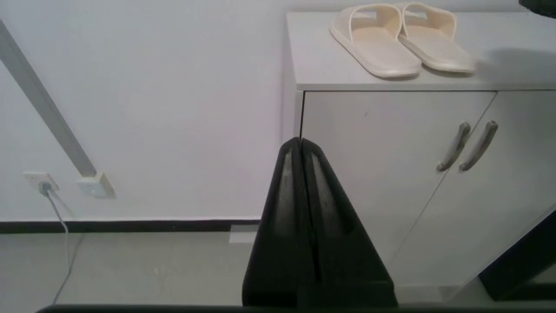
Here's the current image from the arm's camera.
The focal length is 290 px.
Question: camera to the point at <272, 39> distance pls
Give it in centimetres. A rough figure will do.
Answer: 54 cm

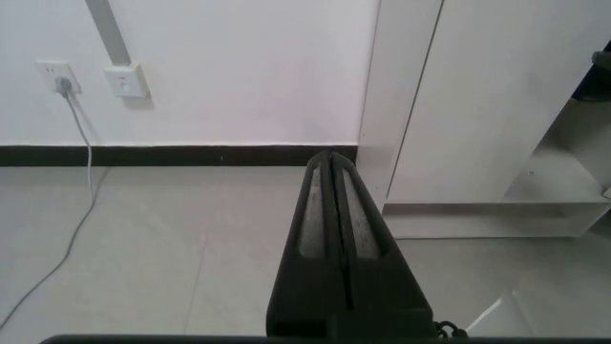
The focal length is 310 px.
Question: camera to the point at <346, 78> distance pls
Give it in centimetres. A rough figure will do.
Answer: 68 cm

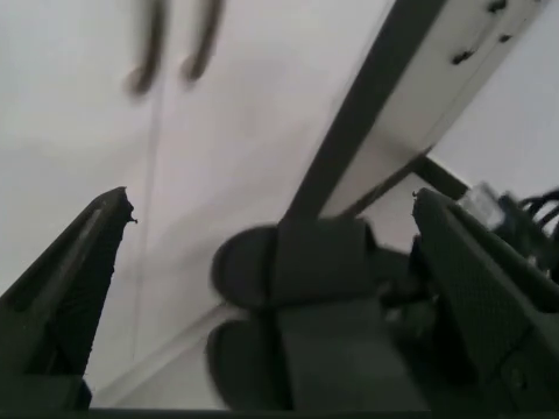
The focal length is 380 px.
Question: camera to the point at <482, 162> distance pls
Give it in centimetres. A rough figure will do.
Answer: 119 cm

